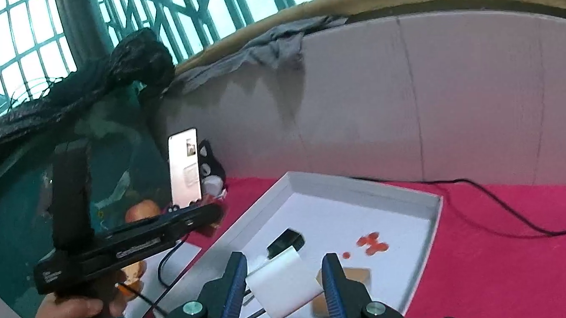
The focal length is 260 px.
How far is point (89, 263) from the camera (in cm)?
12.6
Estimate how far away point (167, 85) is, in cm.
48.4
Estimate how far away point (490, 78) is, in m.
0.222
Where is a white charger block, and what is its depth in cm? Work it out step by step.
Position in the image: (284, 286)
Edge pixels: (258, 302), (307, 268)
Apparent size = sqrt((307 - 258)^2 + (302 - 268)^2) = 60 px
Real size ≈ 2.6 cm
Depth = focal length * real size / apparent size = 260 * 2.6 / 60 = 11.3 cm
